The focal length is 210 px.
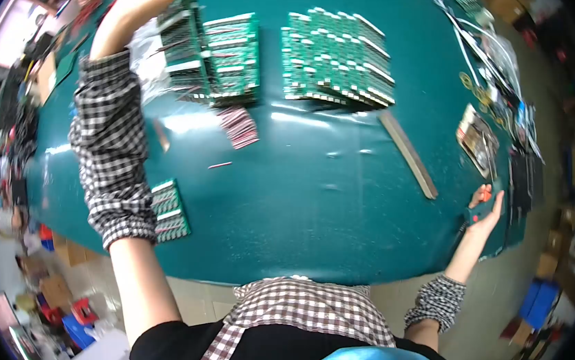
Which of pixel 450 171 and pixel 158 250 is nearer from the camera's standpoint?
pixel 450 171

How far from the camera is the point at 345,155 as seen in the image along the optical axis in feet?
1.29

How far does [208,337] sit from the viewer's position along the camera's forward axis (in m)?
0.17

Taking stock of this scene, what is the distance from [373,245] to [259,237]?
0.759ft

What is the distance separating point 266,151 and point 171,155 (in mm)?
215

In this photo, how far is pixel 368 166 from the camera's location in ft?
1.28

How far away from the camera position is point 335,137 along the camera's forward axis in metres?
0.40

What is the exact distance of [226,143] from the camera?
406 mm

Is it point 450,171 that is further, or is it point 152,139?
point 152,139

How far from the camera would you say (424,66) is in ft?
1.21

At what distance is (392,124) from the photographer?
0.37 meters

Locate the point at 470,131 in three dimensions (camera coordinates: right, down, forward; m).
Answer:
(0.439, -0.111, 0.351)

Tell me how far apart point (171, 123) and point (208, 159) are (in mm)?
132

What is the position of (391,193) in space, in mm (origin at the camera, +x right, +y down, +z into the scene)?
(206, 27, 383)

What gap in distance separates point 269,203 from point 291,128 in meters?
0.15

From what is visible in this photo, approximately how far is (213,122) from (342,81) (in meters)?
0.27

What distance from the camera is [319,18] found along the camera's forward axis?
1.076ft

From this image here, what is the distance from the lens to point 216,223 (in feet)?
1.34

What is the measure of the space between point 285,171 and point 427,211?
31.5cm

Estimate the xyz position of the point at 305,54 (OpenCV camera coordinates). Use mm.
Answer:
(35, -230, 337)
